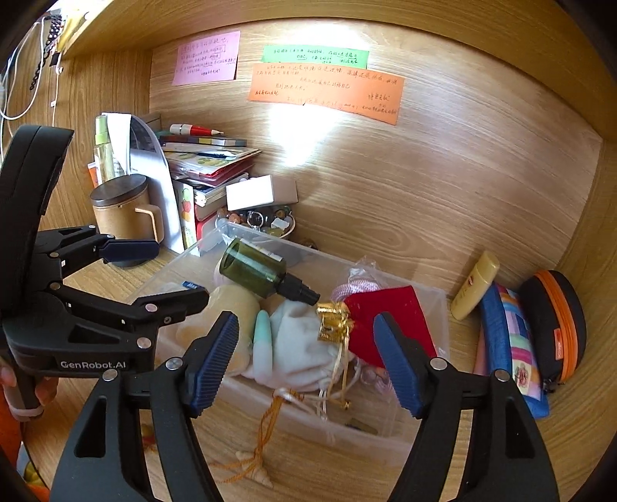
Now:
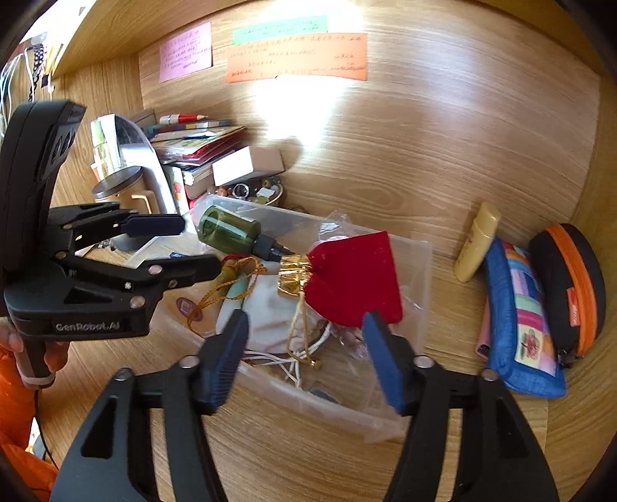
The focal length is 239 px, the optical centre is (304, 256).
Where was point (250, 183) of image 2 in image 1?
[264, 211]
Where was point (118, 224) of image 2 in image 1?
moved
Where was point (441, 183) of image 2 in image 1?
[448, 230]
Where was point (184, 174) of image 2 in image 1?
[196, 193]
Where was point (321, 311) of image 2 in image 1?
[363, 357]
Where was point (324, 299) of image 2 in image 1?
[366, 347]
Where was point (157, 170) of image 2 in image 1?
[165, 185]
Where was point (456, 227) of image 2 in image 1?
[456, 270]
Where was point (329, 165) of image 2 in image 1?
[344, 202]
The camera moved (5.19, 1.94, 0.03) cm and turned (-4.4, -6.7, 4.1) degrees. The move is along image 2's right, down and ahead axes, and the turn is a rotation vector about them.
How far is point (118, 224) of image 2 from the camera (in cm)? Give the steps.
In image 1: it moved, so can't triangulate
Estimated depth ~ 13.7 cm
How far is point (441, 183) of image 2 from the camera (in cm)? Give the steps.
In image 1: (448, 230)
Lens distortion: too large to triangulate
Estimated depth ~ 25.0 cm
